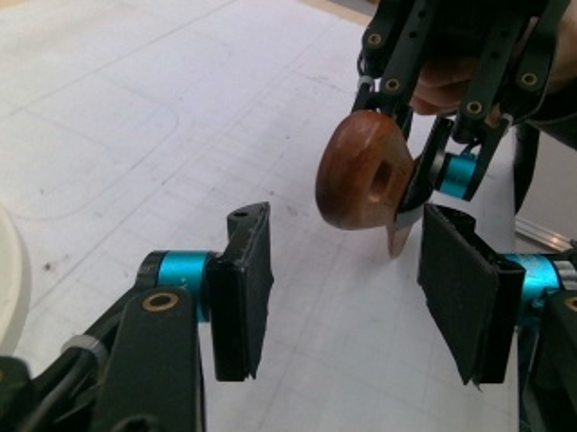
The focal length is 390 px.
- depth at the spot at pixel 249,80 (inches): 15
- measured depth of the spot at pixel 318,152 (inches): 13
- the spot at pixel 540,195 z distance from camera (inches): 55
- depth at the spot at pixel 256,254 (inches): 3
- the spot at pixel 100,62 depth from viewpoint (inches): 14
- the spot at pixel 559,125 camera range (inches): 10
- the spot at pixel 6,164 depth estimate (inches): 10
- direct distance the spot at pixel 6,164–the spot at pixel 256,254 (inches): 10
